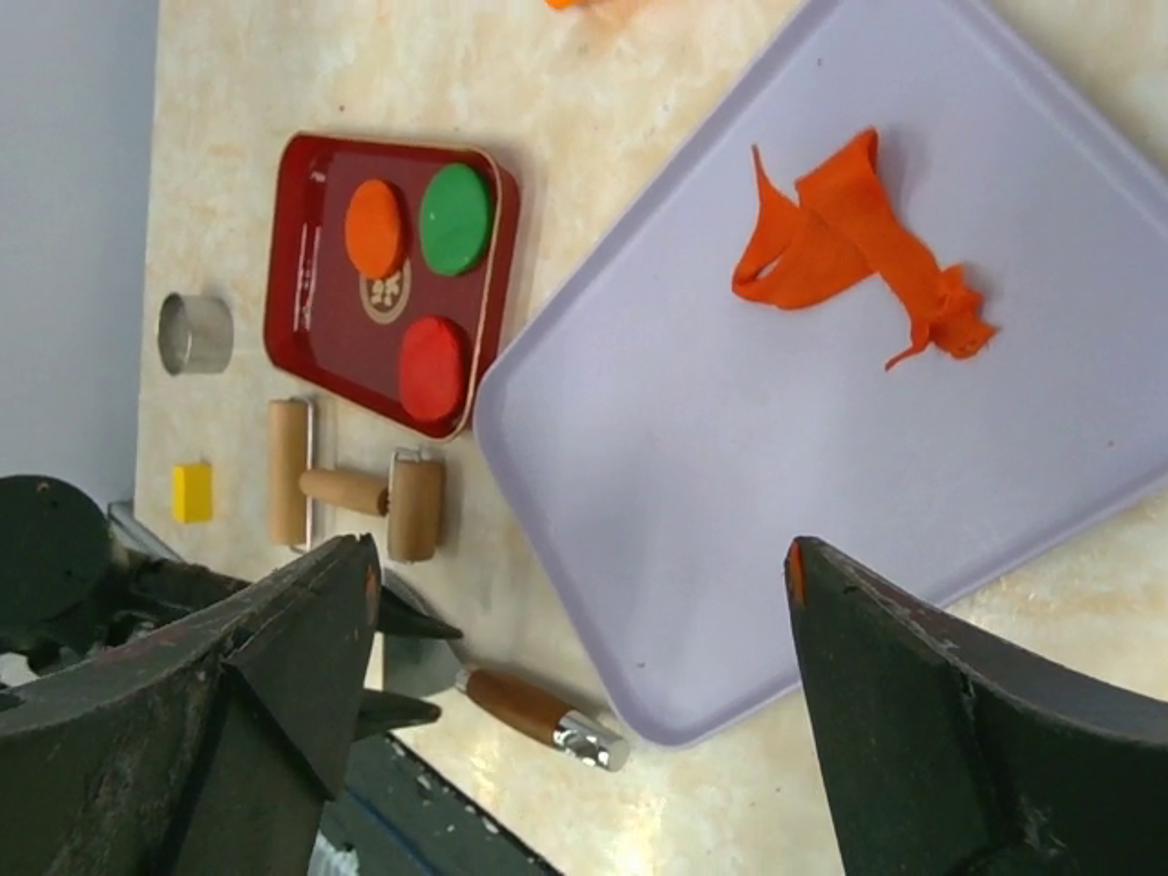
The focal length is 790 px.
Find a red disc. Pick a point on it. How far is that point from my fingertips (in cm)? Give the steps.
Where the fingertips would meet: pixel (577, 552), depth ≈ 14.9 cm
Red disc: pixel (435, 387), depth ≈ 47.6 cm
Forward = object depth - fingertip depth = 47.6 - 14.9 = 32.7 cm
Right of the fingertips ≈ -9.5 cm
Down from the fingertips ≈ -5.4 cm
Distance = sqrt(forward^2 + right^2 + down^2) = sqrt(32.7^2 + (-9.5)^2 + (-5.4)^2) = 34.5 cm
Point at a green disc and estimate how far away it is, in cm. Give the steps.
Position in the image: (455, 201)
Edge pixels: (455, 165), (455, 274)
Size in the image = 274 - 165 = 109 px
Physical size ≈ 6.3 cm
Distance = focal length * physical size / size in the image = 790 * 6.3 / 109 = 45.7 cm
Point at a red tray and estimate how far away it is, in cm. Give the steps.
Position in the image: (338, 320)
Edge pixels: (375, 410), (403, 143)
Size in the image = sqrt((403 - 375)^2 + (410 - 143)^2) = 268 px
Physical size ≈ 17.1 cm
Distance = focal length * physical size / size in the image = 790 * 17.1 / 268 = 50.4 cm
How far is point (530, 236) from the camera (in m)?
0.432
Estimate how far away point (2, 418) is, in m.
0.763
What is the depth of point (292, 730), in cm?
10.8
